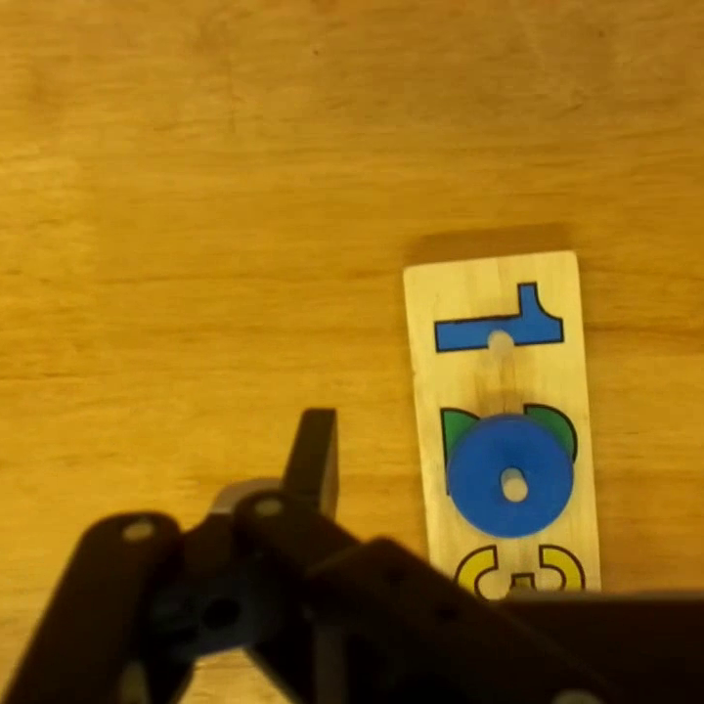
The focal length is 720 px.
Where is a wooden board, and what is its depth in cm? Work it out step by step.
Location: (488, 304)
Edges: (419, 434), (588, 419)
Span in the image = √((588 - 419)² + (434 - 419)²) = 170 px
Actual span ≈ 5.5 cm
Depth = focal length × actual span / span in the image = 720 × 5.5 / 170 = 23.3 cm
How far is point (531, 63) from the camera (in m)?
0.23
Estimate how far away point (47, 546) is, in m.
0.25
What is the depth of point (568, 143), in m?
0.23
